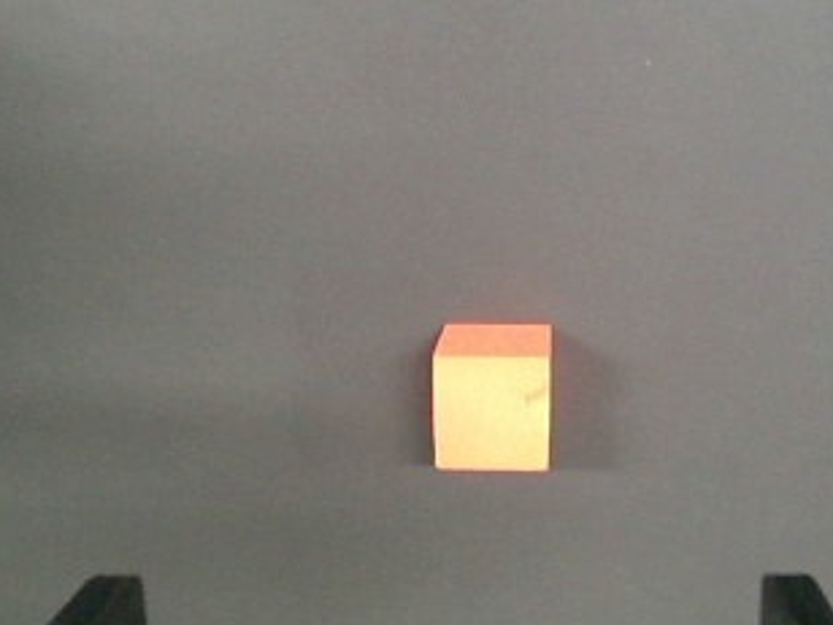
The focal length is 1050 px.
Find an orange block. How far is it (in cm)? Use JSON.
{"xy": [490, 366], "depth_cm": 54.3}
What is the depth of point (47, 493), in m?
0.633
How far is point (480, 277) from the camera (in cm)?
59.3
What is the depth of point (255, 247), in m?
0.597
